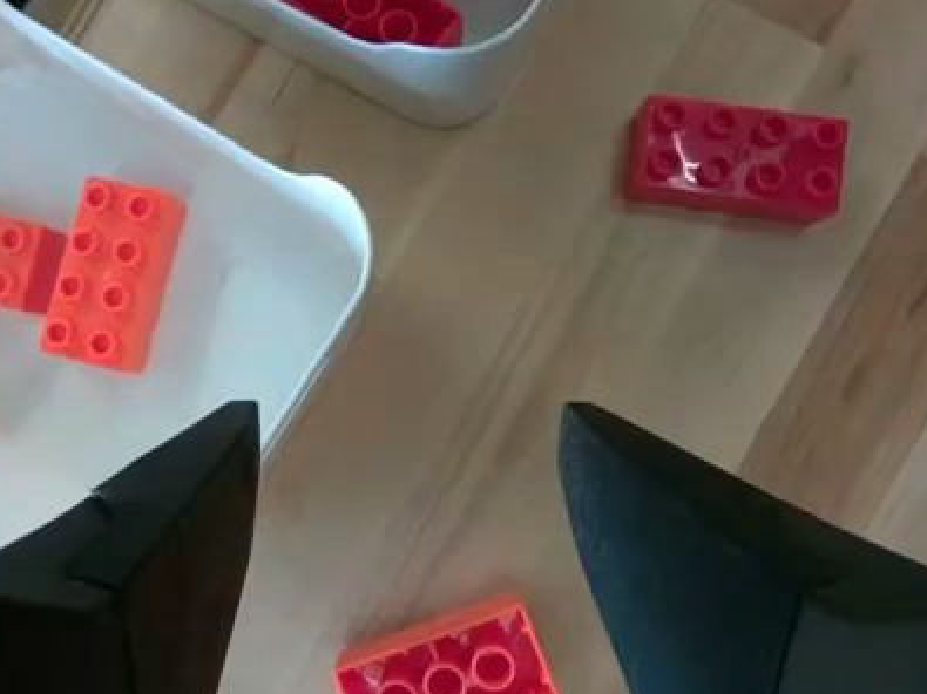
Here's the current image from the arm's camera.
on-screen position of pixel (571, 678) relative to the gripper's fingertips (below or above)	Below
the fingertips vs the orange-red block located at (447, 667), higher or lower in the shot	Higher
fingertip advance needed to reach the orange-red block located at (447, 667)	3.4 inches
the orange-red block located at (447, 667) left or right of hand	Right
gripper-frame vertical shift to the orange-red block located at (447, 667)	Down: 5.1 inches
